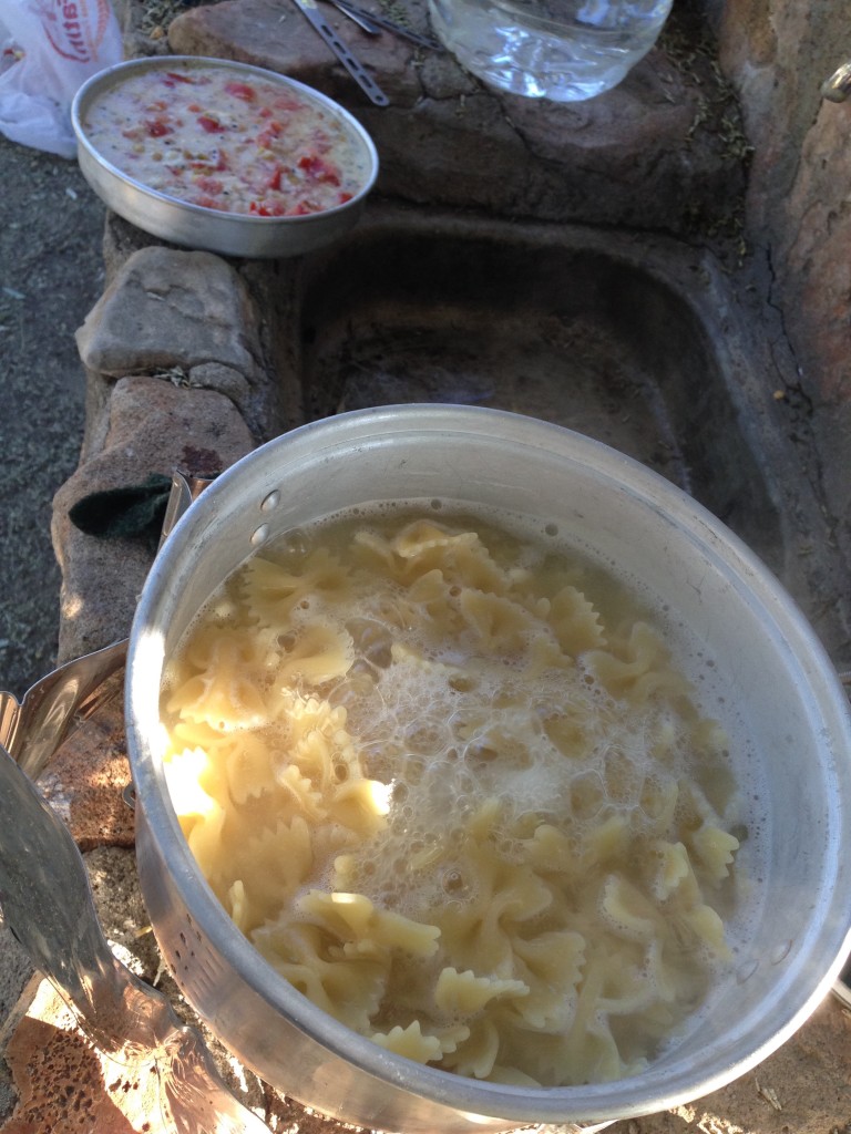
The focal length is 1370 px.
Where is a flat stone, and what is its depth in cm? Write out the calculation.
Pixel: (125, 462)
Edge pixels: (59, 657), (188, 389)
Apparent span = √((188 − 59)² + (657 − 389)²) = 297 px
Actual span ≈ 16.3 cm
Distance from the camera = focal length × actual span ÷ apparent span = 1370 × 16.3 ÷ 297 = 75.2 cm
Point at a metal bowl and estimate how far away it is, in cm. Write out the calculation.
Pixel: (201, 217)
Edge pixels: (77, 135), (358, 217)
Apparent span = √((358 − 77)² + (217 − 135)²) = 293 px
Actual span ≈ 18.7 cm
Distance from the camera = focal length × actual span ÷ apparent span = 1370 × 18.7 ÷ 293 = 87.4 cm
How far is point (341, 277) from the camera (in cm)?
103.9
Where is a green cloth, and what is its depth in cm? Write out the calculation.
Pixel: (125, 511)
Edge pixels: (72, 522), (167, 503)
Apparent span = √((167 − 72)² + (522 − 503)²) = 97 px
Actual span ≈ 5.1 cm
Distance from the camera = focal length × actual span ÷ apparent span = 1370 × 5.1 ÷ 97 = 72.0 cm
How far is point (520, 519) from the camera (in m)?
0.664
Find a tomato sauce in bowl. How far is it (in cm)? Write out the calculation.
Pixel: (228, 141)
Edge pixels: (85, 111), (369, 171)
Apparent span = √((369 − 85)² + (171 − 111)²) = 290 px
Actual span ≈ 20.0 cm
Distance from the camera = focal length × actual span ÷ apparent span = 1370 × 20.0 ÷ 290 = 94.5 cm
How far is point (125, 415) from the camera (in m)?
0.778
